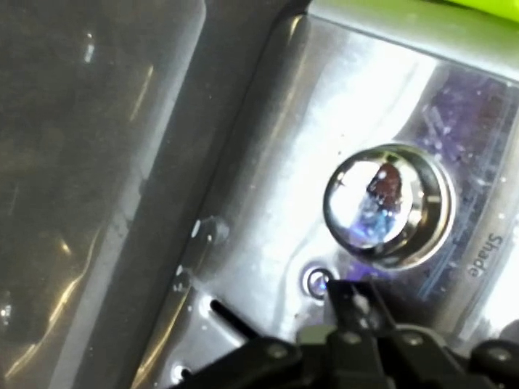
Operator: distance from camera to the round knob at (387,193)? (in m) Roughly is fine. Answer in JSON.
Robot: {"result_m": 0.16}
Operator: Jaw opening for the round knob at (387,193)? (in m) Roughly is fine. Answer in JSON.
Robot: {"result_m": 0.04}
